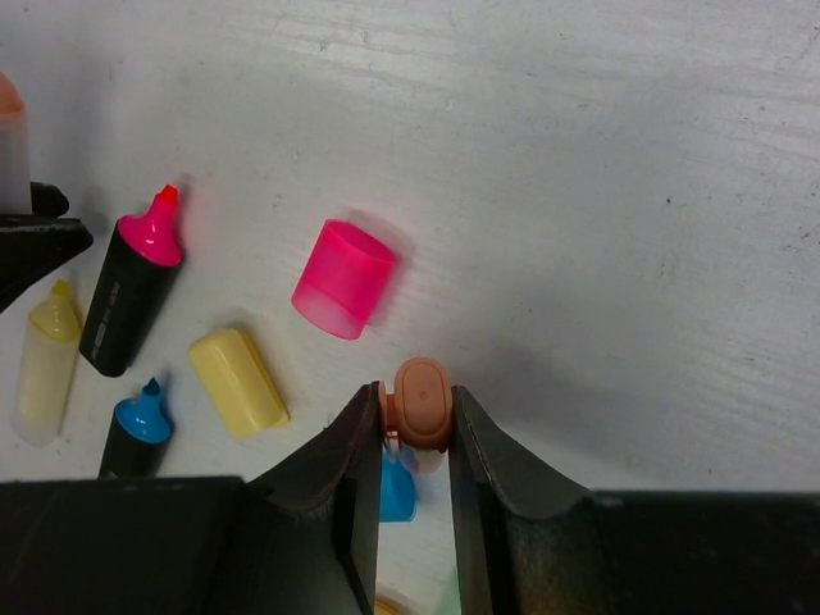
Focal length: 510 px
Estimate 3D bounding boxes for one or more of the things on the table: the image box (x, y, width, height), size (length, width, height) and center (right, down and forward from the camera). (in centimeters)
1. yellow cap: [188, 328, 100, 110]; [4.1, 2.1, 1.7]; [-6.2, 2.7, 19.1] cm

